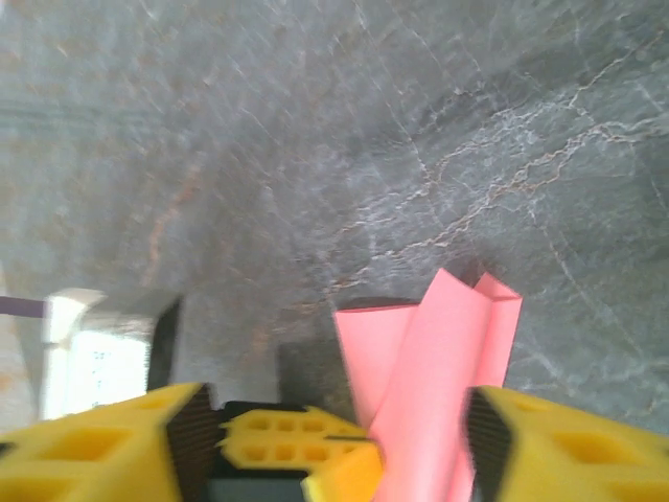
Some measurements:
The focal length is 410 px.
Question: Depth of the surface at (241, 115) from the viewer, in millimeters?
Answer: Somewhere near 200 mm.

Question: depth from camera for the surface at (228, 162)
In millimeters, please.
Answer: Estimated at 213 mm.

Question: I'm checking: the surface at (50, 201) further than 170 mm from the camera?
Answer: yes

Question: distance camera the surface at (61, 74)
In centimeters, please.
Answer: It's about 33.3 cm away.

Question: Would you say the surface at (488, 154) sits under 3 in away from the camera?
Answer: no

